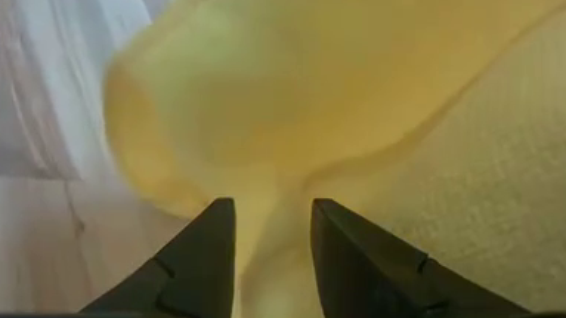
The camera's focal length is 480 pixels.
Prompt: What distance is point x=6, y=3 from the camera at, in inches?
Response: about 9.8 inches

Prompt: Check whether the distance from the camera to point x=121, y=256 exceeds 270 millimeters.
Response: nope

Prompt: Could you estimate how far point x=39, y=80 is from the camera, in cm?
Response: about 22.9 centimeters

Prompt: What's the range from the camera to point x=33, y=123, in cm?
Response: about 20.9 centimeters

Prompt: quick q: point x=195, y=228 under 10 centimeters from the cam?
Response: yep

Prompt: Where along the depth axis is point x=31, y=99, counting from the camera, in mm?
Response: about 218 millimeters

